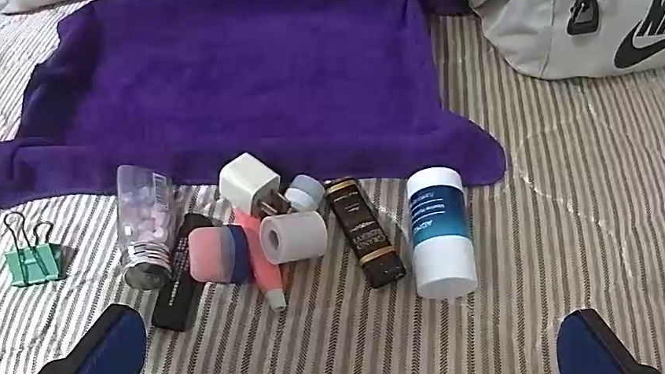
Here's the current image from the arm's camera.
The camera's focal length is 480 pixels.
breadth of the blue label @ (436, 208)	0.032 meters
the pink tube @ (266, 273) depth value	0.282 meters
